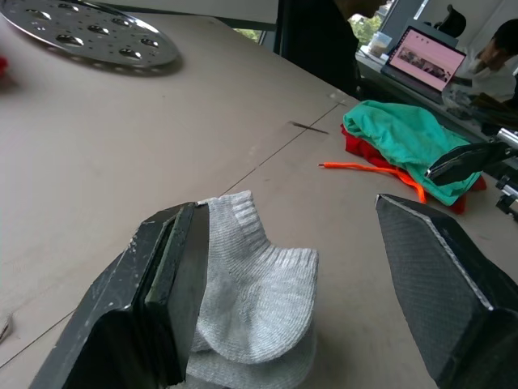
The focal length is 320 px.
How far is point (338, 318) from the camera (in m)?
0.21
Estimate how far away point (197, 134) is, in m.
0.31
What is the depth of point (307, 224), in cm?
26.9
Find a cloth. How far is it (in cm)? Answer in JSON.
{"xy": [405, 133], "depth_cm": 41.6}
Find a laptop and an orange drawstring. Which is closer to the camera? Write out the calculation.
Laptop: pixel (423, 64), depth ≈ 129.7 cm
Orange drawstring: pixel (329, 165), depth ≈ 35.8 cm
Comparison: 35.8 < 129.7
Closer to the camera: orange drawstring
